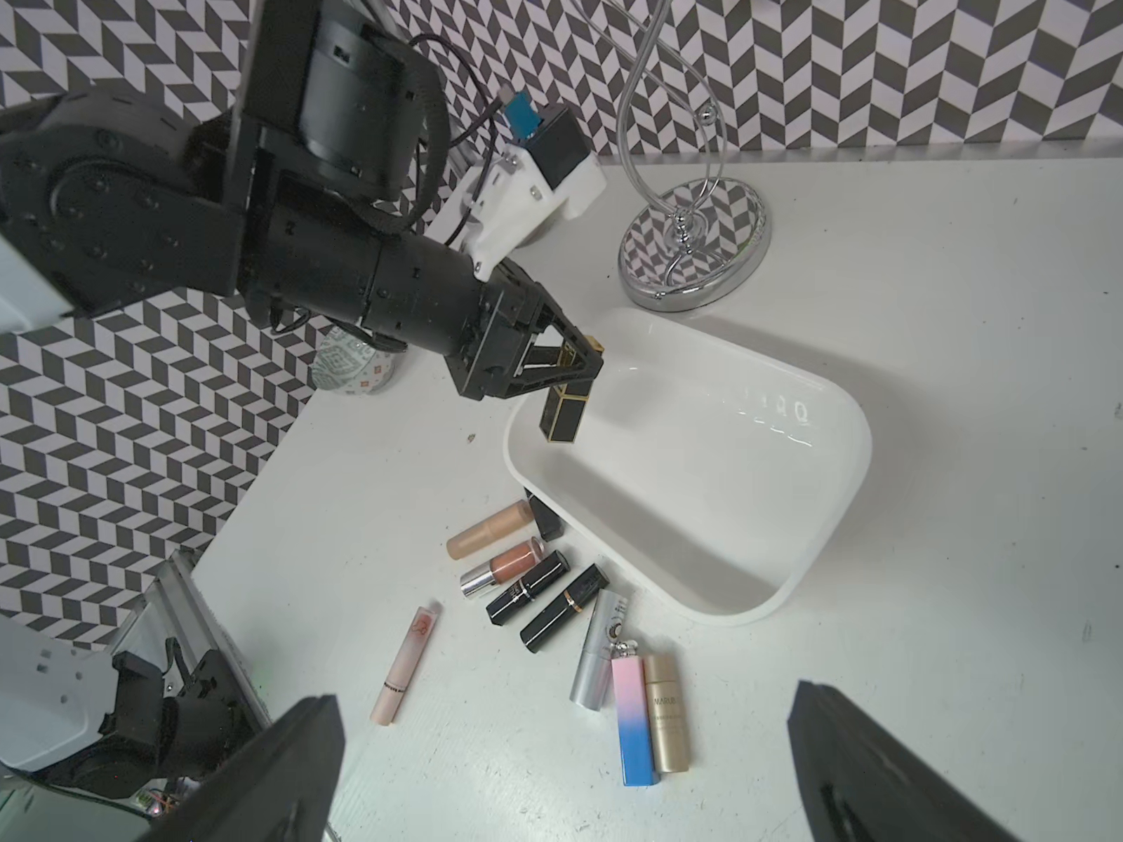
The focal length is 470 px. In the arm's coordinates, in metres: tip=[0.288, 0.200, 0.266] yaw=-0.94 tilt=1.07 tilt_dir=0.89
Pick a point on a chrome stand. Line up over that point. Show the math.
Chrome stand: at (693, 248)
Going straight down, the gripper lands at: (710, 737)
Gap right in the image ≈ 0.056 m (measured parallel to the ground, though from here the point appears left of the landing spot)
Gap up in the image ≈ 0.377 m
Image right, in the arm's axes = (cos(yaw), sin(yaw)) = (cos(-0.94), sin(-0.94)) = (0.590, -0.808)
Image up, in the arm's axes = (-sin(yaw), cos(yaw)) = (0.808, 0.590)
Move = gap right * image right + gap up * image up = 0.056 * (0.590, -0.808) + 0.377 * (0.808, 0.590) = (0.338, 0.177) m
Target = tip + move = (0.288, 0.200) + (0.338, 0.177) = (0.626, 0.377) m
Length of the move = sqrt(0.338^2 + 0.177^2) = 0.382 m
Lined up already (within 0.02 m)? 0.382 >= 0.02, so no
